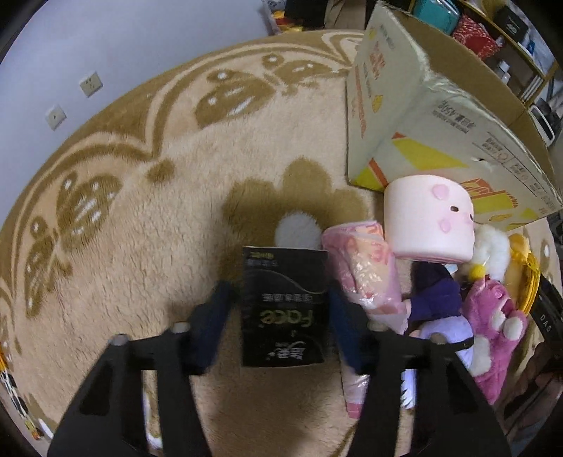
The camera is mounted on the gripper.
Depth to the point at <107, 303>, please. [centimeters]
11.4
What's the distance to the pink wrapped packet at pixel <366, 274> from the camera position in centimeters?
11.8
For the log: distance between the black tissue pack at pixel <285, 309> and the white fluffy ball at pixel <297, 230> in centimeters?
5.7
